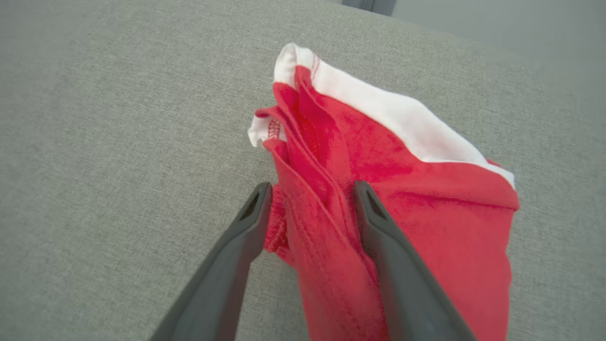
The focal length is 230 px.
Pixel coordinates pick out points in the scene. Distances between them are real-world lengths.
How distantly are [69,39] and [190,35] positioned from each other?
0.402 ft

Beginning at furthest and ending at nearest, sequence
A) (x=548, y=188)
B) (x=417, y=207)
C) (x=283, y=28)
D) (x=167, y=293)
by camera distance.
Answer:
(x=283, y=28) → (x=548, y=188) → (x=167, y=293) → (x=417, y=207)

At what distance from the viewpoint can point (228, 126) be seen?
0.18m

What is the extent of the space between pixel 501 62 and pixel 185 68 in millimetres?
291

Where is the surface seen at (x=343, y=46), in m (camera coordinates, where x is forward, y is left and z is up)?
(0.210, -0.038, 0.111)

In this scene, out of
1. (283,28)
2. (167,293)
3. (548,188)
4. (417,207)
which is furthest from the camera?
(283,28)

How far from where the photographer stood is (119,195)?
16.5cm

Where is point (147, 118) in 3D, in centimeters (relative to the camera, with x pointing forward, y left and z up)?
(18.4, 12.3, 4.0)

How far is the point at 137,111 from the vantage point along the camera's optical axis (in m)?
0.19

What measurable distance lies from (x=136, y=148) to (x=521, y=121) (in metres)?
0.31

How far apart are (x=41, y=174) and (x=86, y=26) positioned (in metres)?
0.15

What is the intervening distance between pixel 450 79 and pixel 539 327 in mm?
191

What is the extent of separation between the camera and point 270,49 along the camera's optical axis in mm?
208

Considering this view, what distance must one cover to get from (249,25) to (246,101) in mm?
88

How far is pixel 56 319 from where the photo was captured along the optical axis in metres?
0.14

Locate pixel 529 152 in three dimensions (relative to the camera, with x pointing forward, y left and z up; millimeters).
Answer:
(178, -179, 13)

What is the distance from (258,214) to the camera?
0.09 m

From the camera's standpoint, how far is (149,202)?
0.535 ft

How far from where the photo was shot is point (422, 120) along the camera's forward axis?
0.13 metres

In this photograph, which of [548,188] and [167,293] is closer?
[167,293]

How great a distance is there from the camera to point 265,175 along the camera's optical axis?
6.60 inches

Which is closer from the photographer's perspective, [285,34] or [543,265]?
[543,265]

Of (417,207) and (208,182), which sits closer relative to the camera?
(417,207)
